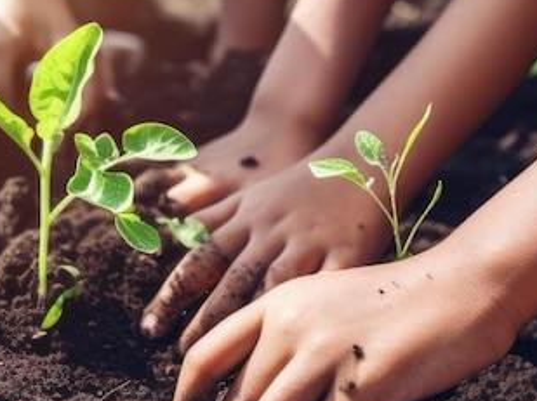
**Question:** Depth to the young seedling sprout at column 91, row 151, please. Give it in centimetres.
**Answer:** about 68.1 centimetres

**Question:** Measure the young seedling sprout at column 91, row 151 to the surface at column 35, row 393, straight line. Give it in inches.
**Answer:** about 3.9 inches

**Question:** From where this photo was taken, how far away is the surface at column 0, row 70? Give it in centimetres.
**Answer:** about 83.2 centimetres

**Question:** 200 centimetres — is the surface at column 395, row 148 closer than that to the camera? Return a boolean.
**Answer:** true

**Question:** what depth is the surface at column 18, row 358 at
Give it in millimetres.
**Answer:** about 695 millimetres

